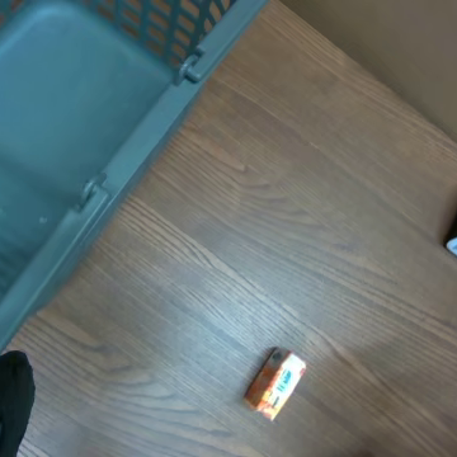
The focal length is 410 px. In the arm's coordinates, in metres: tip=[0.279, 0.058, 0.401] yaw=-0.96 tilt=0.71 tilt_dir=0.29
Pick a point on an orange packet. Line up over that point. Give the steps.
Orange packet: at (278, 378)
Where the gripper would land: (146, 329)
Offset right in the image ≈ 0.146 m
Offset up in the image ≈ -0.053 m
Image right, in the arm's axes = (cos(yaw), sin(yaw)) = (cos(-0.96), sin(-0.96)) = (0.574, -0.819)
Image up, in the arm's axes = (-sin(yaw), cos(yaw)) = (0.819, 0.574)
Move = offset right · image right + offset up · image up = 0.146 · (0.574, -0.819) + (-0.053) · (0.819, 0.574) = (0.040, -0.150) m
Goal = tip + move = (0.279, 0.058) + (0.040, -0.150) = (0.319, -0.092) m
Distance to move = √(0.040² + (-0.150)²) = 0.155 m
Lined up already (within 0.02 m)? 0.155 ≥ 0.02, so no
